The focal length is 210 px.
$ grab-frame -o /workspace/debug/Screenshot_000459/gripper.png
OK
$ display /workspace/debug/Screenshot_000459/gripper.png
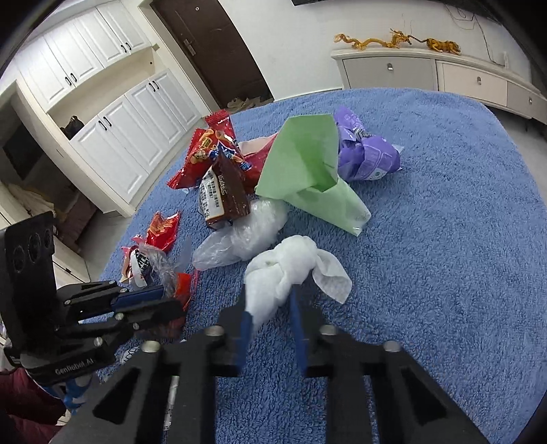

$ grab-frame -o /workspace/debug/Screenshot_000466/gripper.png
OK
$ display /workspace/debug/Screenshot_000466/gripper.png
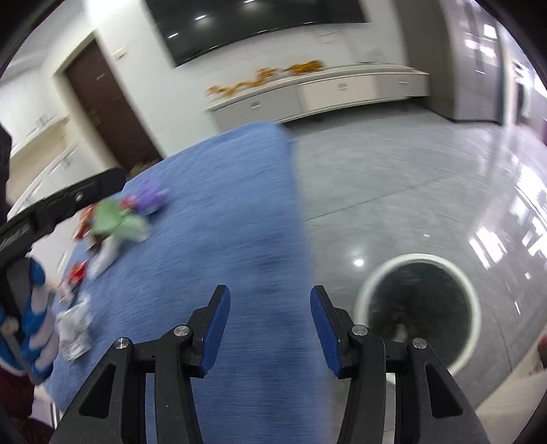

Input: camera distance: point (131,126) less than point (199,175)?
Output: nope
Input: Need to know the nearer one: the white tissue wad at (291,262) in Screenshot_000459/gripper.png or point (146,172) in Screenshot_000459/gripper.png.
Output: the white tissue wad at (291,262) in Screenshot_000459/gripper.png
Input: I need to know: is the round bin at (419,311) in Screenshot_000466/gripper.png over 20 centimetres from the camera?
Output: yep
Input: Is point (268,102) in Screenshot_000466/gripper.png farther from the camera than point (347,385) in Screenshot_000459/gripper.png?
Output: yep
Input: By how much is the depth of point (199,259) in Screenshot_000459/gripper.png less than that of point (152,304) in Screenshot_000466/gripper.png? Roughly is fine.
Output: 4 centimetres
